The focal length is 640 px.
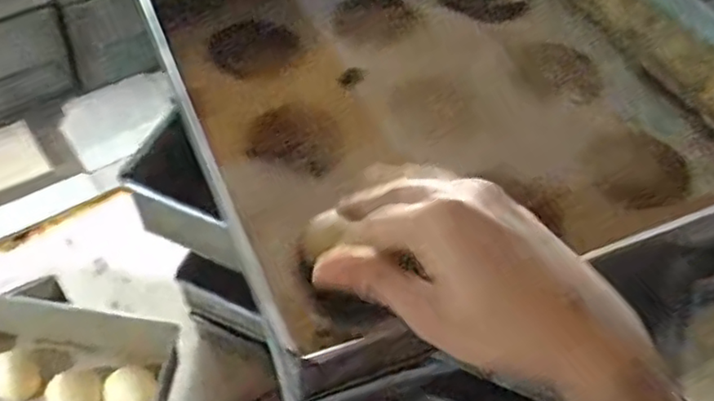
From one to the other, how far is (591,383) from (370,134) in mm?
264

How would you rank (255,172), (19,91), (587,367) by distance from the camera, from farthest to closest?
(19,91), (255,172), (587,367)

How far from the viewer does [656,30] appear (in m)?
0.568

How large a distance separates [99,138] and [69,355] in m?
1.772

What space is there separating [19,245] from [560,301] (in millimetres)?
703

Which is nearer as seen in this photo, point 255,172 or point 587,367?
point 587,367

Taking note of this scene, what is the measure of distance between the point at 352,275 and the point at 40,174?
6.828ft

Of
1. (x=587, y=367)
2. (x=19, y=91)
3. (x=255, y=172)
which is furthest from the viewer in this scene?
(x=19, y=91)

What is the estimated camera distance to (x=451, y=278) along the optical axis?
308 millimetres

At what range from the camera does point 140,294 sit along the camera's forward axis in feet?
2.552

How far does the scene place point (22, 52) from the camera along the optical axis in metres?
2.182

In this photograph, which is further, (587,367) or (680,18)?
(680,18)

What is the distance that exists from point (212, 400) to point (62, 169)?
5.674ft

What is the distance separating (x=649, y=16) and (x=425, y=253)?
38.2 cm

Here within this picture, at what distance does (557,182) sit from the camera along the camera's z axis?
0.521 meters

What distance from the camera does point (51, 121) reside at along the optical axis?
2282 millimetres

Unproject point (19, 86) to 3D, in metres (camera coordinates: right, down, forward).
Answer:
(-1.205, -0.404, 2.217)

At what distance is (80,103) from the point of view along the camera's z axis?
236.6cm

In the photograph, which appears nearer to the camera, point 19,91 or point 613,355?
point 613,355

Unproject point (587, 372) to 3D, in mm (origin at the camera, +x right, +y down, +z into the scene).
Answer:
(103, 78, 297)

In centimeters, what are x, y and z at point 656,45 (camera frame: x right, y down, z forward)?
(25.3, -13.2, 57.1)

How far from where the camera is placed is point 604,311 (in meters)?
0.311

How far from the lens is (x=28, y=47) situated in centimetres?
219.5
